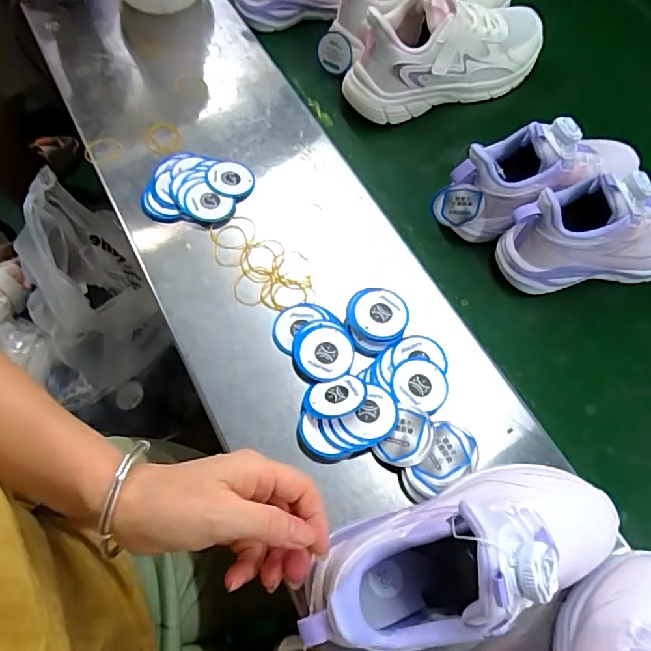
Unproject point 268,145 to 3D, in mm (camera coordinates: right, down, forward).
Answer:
(-62, -197, 562)

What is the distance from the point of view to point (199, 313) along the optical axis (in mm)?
465

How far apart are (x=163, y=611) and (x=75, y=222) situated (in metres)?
0.536

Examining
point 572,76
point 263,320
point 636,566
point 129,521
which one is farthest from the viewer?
point 572,76

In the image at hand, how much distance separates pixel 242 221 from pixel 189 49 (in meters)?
0.258

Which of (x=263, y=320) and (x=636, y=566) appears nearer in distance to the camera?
(x=636, y=566)

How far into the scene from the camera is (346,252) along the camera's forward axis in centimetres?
49.8

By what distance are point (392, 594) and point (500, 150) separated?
0.412 meters

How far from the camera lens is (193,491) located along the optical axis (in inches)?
11.24

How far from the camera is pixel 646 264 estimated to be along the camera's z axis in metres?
0.500

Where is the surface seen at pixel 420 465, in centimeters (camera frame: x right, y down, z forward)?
(7.4, 10.8, 39.7)

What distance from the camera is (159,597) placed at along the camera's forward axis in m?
0.464

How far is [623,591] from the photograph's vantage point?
0.338 meters

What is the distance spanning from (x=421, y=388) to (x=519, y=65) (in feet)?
1.430

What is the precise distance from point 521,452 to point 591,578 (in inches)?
3.86

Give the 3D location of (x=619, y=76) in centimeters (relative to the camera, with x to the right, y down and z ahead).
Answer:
(37.3, -31.6, 65.3)

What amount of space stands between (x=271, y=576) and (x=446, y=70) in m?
0.534

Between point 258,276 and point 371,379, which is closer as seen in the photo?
point 371,379

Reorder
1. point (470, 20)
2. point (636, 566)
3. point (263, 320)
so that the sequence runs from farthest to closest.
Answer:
point (470, 20) > point (263, 320) > point (636, 566)

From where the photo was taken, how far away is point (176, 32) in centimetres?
62.7

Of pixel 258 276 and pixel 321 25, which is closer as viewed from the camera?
pixel 258 276

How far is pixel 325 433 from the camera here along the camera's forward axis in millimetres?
407

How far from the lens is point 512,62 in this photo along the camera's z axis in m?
0.612
